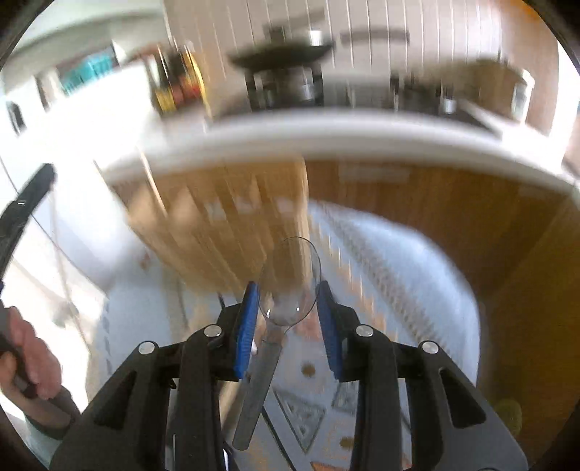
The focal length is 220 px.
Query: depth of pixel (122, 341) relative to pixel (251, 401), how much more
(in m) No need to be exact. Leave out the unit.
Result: 0.06
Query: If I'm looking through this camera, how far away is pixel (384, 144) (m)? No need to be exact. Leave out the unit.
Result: 0.34
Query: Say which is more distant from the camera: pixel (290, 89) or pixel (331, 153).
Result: pixel (290, 89)
